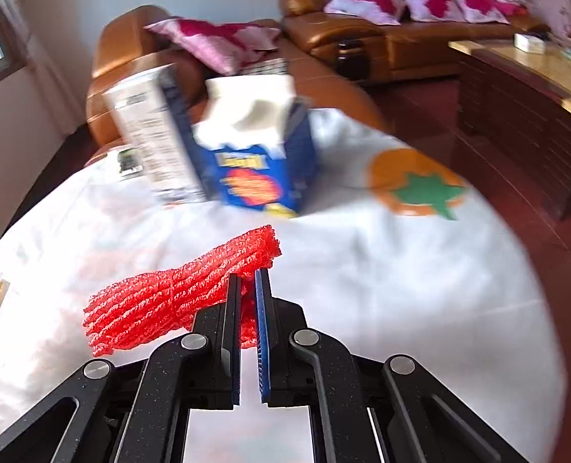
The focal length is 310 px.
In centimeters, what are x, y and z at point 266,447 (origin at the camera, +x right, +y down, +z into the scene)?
(-0.5, 11.7, 13.9)

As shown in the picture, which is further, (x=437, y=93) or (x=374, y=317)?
(x=437, y=93)

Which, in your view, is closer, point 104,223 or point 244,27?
point 104,223

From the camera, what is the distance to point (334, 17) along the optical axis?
5.168 ft

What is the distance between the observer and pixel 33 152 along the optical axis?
5.306ft

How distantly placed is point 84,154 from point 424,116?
2361 mm

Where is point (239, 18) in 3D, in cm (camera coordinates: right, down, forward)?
(-32.1, -170.4, 207.0)

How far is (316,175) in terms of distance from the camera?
11.13 inches

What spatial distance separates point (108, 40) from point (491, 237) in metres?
1.610

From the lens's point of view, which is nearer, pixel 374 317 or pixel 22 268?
pixel 374 317

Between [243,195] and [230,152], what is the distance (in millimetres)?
45

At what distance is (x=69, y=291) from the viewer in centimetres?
23.6

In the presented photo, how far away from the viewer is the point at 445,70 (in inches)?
65.40

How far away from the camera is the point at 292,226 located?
0.253m

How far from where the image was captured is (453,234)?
0.205 metres

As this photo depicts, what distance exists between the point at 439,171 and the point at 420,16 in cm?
218.5

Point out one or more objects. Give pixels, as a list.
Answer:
- red foam net (176, 293)

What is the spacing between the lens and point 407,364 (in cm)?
7.1
